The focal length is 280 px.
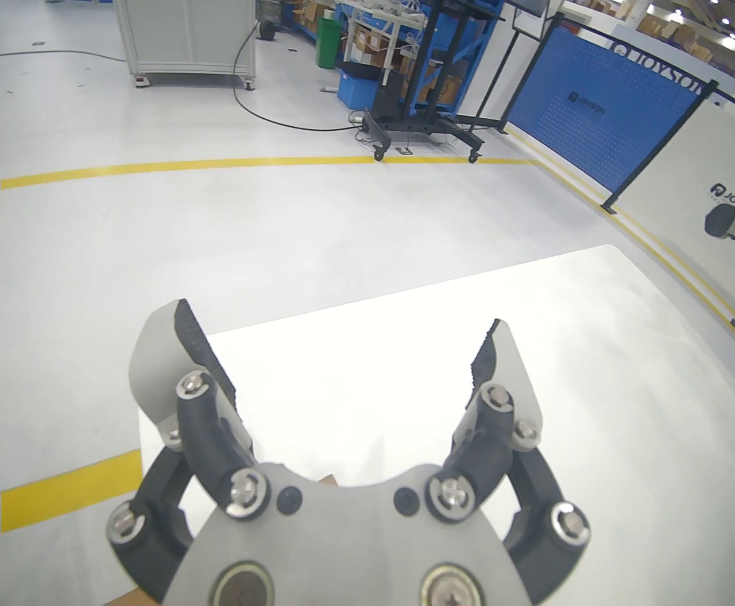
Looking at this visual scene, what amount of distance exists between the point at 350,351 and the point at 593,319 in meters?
0.46

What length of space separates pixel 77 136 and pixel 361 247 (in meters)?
1.82

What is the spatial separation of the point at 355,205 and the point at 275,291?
2.622 feet

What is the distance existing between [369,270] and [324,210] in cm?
47.4

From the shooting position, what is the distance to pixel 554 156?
9.387 feet

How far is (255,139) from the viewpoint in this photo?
1.84 meters

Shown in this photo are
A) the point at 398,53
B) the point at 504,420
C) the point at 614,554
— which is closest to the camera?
the point at 504,420

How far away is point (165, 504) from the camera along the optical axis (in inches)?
2.86

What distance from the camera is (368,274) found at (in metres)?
1.28

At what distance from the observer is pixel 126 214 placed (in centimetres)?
119.1

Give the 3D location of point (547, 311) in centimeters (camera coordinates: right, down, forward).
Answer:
(33.0, 0.5, 45.2)

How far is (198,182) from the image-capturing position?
1.43 metres

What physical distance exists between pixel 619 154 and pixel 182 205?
3.58m

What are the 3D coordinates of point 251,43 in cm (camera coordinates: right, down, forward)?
(-84.0, -222.3, 216.9)

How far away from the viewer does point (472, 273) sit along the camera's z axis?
4.753ft

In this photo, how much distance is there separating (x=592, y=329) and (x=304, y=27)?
5714 mm

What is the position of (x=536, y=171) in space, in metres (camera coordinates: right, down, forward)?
(1.863, -1.375, 2.677)

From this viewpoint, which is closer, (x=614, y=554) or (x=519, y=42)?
(x=614, y=554)

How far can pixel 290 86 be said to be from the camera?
2666mm

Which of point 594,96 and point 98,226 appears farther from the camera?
point 594,96

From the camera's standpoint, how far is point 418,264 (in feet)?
4.58

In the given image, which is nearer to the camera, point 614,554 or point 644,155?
point 614,554

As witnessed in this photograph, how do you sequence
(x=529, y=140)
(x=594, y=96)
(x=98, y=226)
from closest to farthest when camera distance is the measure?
(x=98, y=226) < (x=594, y=96) < (x=529, y=140)
